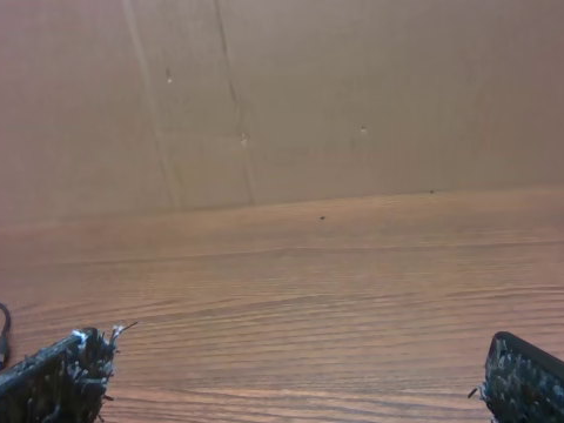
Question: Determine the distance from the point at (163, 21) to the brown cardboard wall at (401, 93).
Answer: 366 millimetres.

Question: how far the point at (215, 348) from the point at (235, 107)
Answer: 379 millimetres.

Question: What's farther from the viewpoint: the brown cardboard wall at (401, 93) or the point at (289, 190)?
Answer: The point at (289, 190).

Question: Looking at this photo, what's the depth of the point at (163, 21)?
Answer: 571 millimetres.

